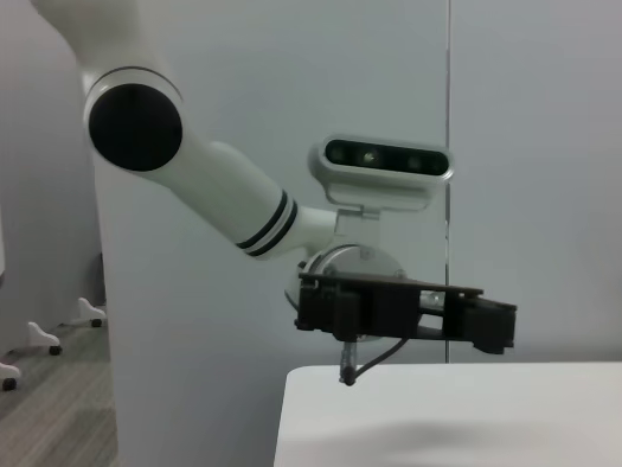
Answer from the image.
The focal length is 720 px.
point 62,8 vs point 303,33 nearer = point 62,8
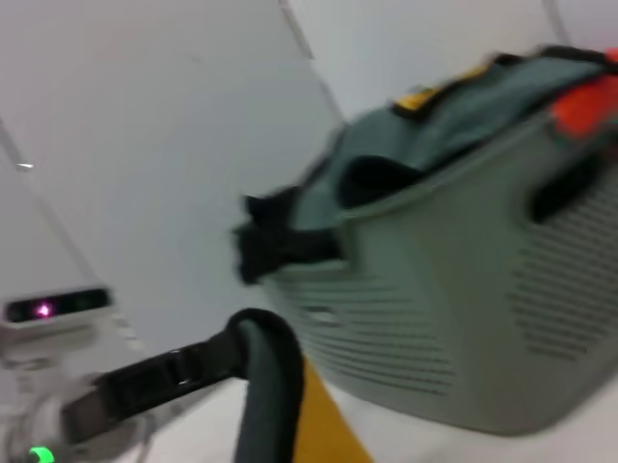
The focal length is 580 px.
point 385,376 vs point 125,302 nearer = point 385,376
